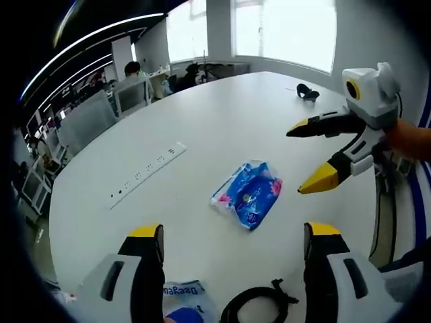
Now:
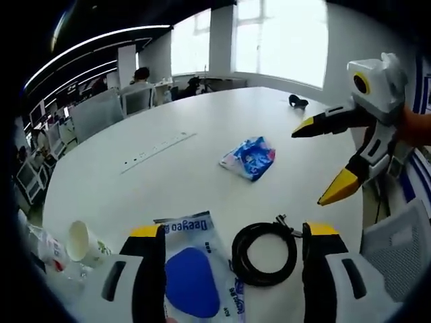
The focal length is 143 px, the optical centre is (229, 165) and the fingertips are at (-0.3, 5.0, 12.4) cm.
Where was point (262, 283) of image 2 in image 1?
out of view
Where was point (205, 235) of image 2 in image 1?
[197, 298]
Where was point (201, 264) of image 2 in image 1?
[195, 320]
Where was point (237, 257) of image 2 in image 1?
[228, 317]
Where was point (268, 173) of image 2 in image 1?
[270, 214]
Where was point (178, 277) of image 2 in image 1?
out of view
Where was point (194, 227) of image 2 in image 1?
[185, 292]
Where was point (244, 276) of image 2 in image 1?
out of view
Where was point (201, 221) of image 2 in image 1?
[190, 288]
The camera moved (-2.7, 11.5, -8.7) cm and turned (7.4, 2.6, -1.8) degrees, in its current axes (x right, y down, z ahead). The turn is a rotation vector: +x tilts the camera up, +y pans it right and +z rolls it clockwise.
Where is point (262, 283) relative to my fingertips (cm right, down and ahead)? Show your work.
Same point in image 1: out of view, so can't triangulate
Depth: about 14.1 cm
Right of the camera: about 4.6 cm
Down from the camera: about 16.0 cm
Offset = (right, down, depth) - fingertips = (4.6, 16.0, 14.1) - (-0.3, 5.0, 12.4) = (4.9, 11.0, 1.7) cm
Between the fingers? no
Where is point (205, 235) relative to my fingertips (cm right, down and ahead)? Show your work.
Same point in image 1: (197, 298)
Lens distortion: too large to triangulate
Depth: about 20.0 cm
Right of the camera: about -3.6 cm
Down from the camera: about 10.7 cm
Offset = (right, down, depth) - fingertips = (-3.6, 10.7, 20.0) - (-0.3, 5.0, 12.4) = (-3.3, 5.7, 7.6) cm
Between the fingers? no
